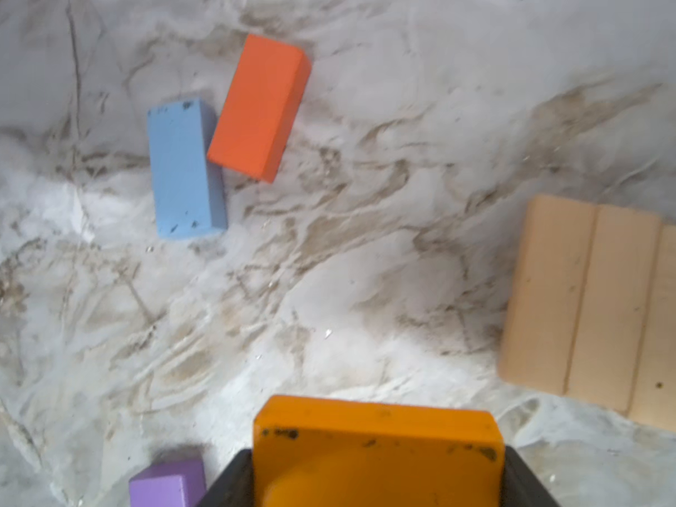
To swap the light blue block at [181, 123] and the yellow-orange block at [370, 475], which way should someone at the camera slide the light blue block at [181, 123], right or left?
Right.

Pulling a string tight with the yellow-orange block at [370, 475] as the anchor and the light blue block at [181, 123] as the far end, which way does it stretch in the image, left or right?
Left.

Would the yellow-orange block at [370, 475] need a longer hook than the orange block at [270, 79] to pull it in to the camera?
No.

